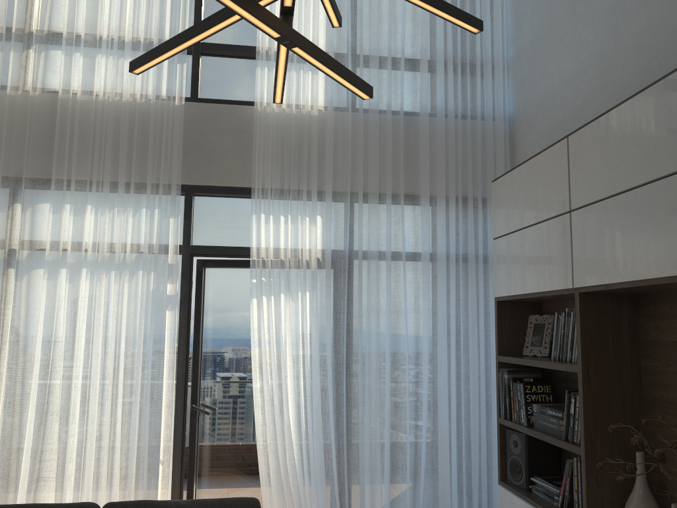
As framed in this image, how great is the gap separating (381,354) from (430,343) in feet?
1.33

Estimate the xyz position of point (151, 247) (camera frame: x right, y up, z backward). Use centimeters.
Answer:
(-127, 5, -396)

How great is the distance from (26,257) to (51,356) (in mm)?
678

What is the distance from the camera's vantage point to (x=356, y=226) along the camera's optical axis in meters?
4.15

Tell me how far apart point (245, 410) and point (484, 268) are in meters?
2.06

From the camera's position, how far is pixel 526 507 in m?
3.33

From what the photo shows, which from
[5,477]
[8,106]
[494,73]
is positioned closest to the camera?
[5,477]

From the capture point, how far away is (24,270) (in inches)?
152

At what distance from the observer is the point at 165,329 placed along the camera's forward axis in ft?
12.8

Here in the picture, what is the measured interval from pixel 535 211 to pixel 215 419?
2.68 metres

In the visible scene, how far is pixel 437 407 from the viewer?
13.5ft

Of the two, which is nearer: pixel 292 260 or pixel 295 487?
pixel 295 487

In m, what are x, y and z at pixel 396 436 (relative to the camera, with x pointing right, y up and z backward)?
(0.40, -1.25, -4.03)

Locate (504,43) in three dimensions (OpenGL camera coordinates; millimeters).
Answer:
(1272, 1612, -4503)

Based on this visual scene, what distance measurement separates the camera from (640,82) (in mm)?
2985

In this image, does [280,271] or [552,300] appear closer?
[552,300]

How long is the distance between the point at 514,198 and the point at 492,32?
5.52 feet

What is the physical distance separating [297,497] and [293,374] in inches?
29.9

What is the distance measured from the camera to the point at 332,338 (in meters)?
4.13

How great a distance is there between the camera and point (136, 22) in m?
4.18

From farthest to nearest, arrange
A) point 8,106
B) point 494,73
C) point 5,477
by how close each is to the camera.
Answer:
point 494,73
point 8,106
point 5,477

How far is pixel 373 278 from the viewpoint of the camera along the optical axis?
4.11 metres

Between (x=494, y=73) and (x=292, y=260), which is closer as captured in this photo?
(x=292, y=260)
